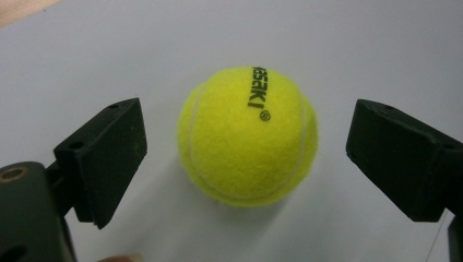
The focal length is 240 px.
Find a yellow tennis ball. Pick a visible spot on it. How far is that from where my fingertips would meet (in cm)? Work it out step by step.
Where the fingertips would meet: at (241, 120), depth: about 10.8 cm
Yellow tennis ball: at (248, 135), depth: about 8.6 cm
Ahead = object depth - fingertip depth = 8.6 - 10.8 = -2.2 cm
Right of the fingertips: about 0.1 cm
Down from the fingertips: about 0.6 cm
Total distance = sqrt(ahead^2 + right^2 + down^2) = sqrt((-2.2)^2 + 0.1^2 + 0.6^2) = 2.3 cm
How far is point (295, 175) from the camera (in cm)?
9.8
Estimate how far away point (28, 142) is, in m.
0.135
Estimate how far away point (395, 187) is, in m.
0.074
